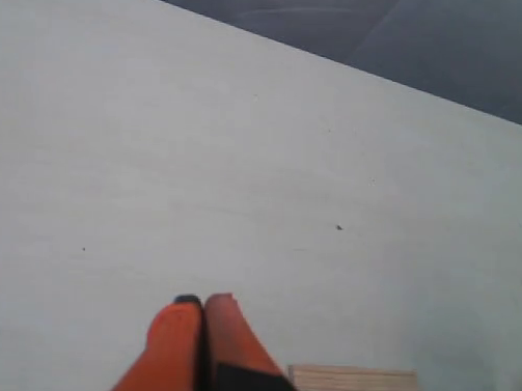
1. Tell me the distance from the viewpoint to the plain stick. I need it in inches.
15.5 in.
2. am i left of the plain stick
Yes.
